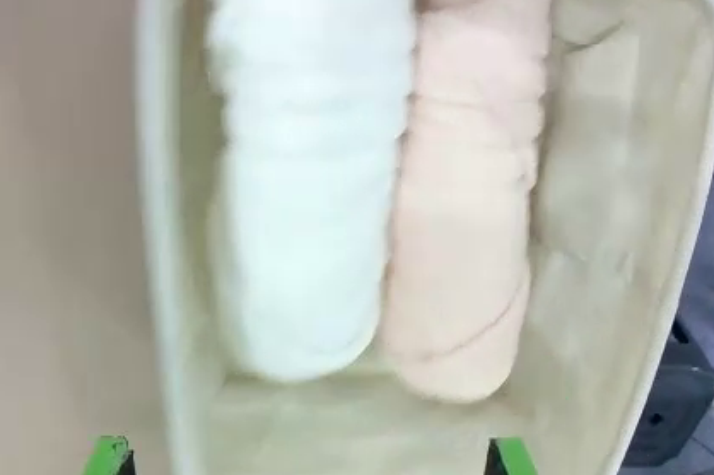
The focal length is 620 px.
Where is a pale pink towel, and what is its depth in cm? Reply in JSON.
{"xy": [458, 274], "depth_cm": 27.6}
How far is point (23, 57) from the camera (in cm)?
27.9
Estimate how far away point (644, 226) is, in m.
0.278
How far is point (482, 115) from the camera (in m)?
0.233
